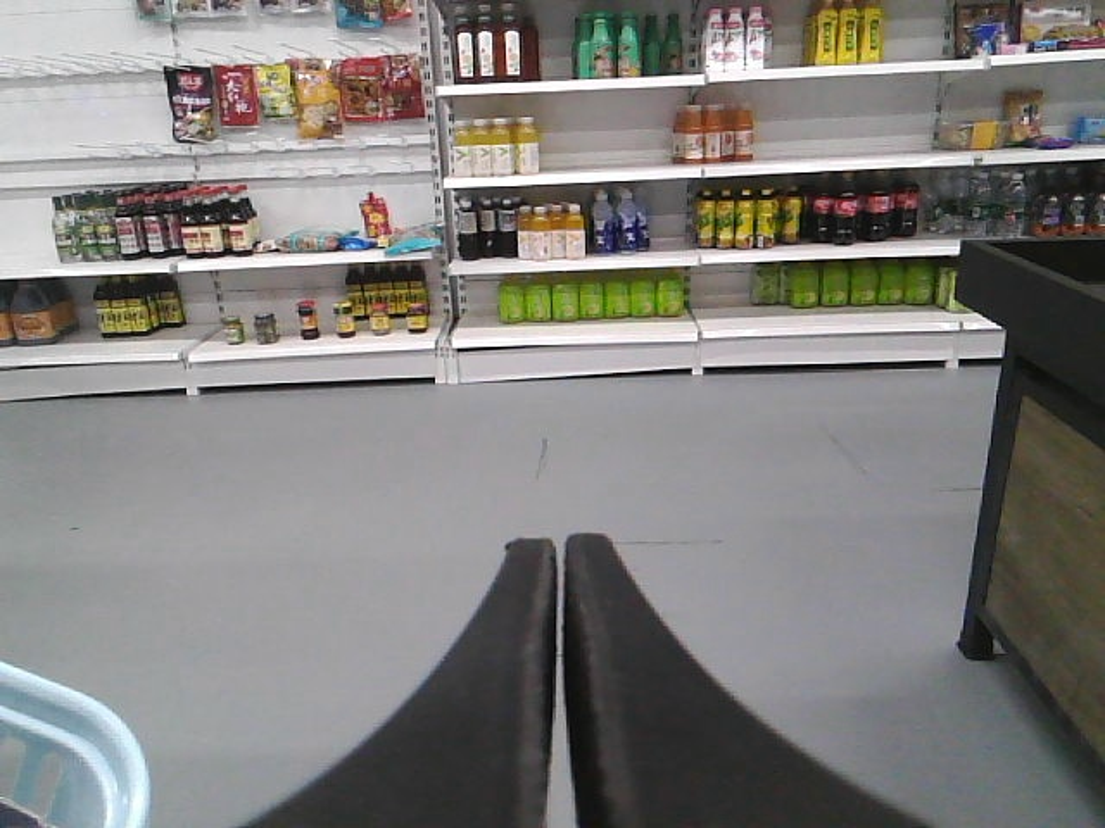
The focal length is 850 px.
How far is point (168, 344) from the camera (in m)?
3.225
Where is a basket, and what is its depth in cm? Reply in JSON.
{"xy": [75, 771], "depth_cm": 32.8}
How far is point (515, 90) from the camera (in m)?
2.827
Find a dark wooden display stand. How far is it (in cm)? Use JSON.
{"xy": [1038, 573], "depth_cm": 131.9}
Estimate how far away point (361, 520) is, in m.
2.175
